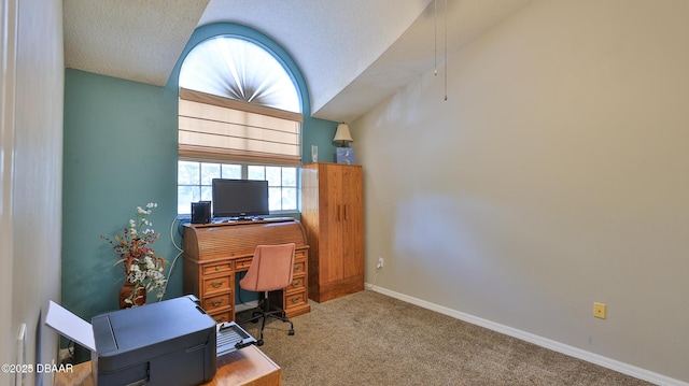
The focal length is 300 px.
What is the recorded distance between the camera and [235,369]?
4.19 feet

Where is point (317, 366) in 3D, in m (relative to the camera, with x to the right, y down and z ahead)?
(-0.21, 1.33, 2.30)

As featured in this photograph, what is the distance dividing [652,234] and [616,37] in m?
1.50

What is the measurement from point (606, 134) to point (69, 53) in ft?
13.7

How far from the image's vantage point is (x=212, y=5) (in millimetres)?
3021

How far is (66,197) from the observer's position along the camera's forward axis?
2.41 meters

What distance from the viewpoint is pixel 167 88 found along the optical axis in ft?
9.63

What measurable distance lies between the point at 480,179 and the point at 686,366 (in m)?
1.90

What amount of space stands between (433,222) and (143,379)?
2.93m

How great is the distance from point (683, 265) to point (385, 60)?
2897mm

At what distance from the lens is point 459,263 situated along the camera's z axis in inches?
125

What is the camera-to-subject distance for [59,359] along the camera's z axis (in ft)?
7.18

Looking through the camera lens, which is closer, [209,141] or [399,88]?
[209,141]

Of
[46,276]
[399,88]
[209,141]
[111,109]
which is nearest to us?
[46,276]

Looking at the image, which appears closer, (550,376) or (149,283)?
(550,376)

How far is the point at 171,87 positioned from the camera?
117 inches

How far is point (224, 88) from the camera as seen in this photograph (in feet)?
11.2

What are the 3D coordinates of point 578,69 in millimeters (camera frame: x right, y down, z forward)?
(1914, -1012, 2453)

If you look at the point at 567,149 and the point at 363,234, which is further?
the point at 363,234

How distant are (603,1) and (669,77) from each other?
78 centimetres

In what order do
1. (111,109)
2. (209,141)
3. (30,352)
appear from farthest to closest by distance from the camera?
1. (209,141)
2. (111,109)
3. (30,352)

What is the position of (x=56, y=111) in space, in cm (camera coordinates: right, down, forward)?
(-169, -48, 176)

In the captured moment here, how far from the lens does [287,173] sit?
13.1 ft
